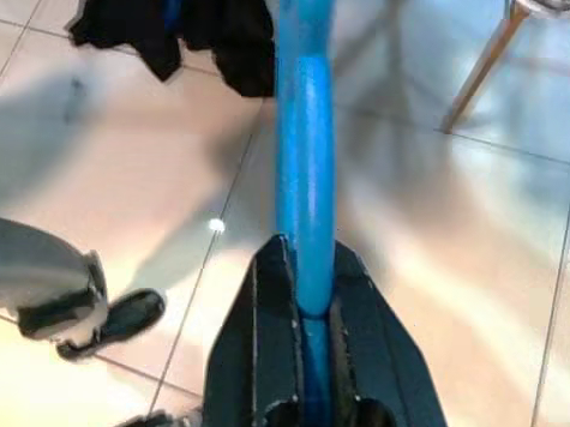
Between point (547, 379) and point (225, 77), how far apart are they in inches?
29.18

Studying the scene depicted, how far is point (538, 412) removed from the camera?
29.49 inches

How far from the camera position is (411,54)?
95.8 cm

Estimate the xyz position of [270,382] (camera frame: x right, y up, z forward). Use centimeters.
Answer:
(-0.2, -2.3, 6.9)

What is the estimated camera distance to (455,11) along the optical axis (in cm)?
97.8

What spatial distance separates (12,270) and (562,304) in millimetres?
769

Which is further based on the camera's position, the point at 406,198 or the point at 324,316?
the point at 406,198

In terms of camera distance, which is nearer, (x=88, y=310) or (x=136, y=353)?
(x=88, y=310)

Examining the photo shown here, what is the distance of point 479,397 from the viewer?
0.744m

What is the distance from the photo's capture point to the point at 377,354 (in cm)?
7.4

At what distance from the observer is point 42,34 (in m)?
1.050

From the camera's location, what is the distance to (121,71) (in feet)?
3.276

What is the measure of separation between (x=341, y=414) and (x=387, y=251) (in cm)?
78.3

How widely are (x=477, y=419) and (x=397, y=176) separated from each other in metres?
0.400

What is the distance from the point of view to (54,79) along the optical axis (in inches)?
39.53

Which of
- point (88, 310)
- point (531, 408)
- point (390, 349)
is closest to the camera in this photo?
point (390, 349)

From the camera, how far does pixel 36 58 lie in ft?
3.379

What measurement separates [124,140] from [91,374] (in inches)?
17.05

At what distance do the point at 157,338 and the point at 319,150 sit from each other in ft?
2.645

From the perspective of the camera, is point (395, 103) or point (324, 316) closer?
point (324, 316)

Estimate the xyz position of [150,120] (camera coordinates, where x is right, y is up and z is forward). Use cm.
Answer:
(-26.7, 18.6, 95.3)

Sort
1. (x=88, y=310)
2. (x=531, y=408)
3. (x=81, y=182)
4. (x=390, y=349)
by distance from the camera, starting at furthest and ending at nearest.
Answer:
(x=81, y=182) → (x=531, y=408) → (x=88, y=310) → (x=390, y=349)

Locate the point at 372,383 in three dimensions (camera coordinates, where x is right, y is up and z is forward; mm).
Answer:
(12, -24, 70)
